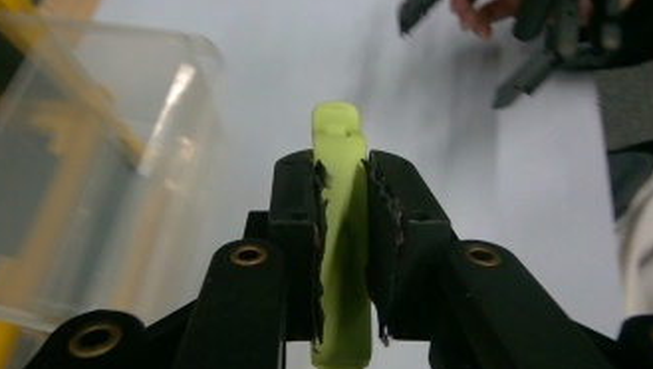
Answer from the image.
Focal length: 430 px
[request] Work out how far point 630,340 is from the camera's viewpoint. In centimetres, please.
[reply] Estimated at 6.1 centimetres.
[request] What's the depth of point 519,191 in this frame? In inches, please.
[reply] The camera is 13.6 inches from point 519,191.
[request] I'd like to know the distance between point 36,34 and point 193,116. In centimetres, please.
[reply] Best guess: 8.5 centimetres.
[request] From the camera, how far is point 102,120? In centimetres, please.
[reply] Maybe 23.4 centimetres.
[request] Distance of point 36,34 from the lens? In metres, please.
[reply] Point 36,34 sits about 0.180 metres away.
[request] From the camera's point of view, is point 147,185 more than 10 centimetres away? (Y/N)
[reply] Y
